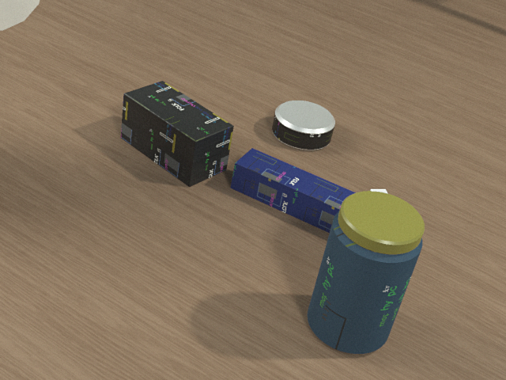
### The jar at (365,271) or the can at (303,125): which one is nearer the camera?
The jar is in front.

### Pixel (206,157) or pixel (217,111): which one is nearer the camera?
Pixel (206,157) is in front.

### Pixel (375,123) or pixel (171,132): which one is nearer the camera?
Pixel (171,132) is in front.

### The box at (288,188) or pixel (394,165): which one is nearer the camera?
The box at (288,188) is in front.

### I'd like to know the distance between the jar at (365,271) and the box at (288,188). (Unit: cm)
Just about 23.6 cm.

